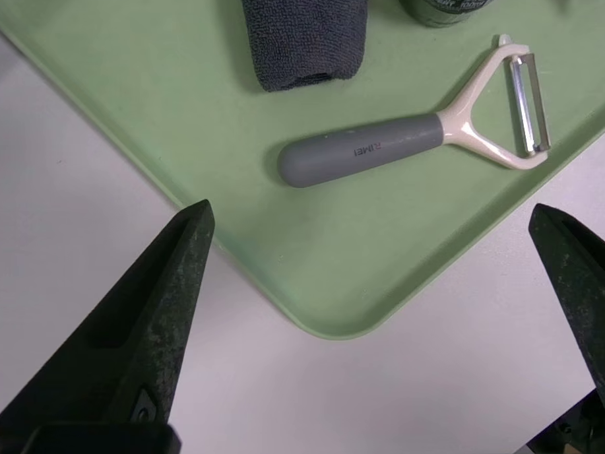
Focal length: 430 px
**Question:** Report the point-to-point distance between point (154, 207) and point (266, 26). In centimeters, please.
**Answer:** ~11.2 cm

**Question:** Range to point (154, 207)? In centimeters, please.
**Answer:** I'd say 23.7 cm.

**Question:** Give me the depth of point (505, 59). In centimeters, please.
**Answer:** 21.9 cm.

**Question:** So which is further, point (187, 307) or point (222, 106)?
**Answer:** Looks like point (222, 106).

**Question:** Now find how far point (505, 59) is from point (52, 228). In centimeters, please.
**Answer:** 25.9 cm or so.

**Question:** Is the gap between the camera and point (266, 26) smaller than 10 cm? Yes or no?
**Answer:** No.

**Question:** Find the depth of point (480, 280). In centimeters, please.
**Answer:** 24.4 cm, roughly.

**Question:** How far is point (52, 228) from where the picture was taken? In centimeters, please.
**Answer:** Looks like 24.0 cm.

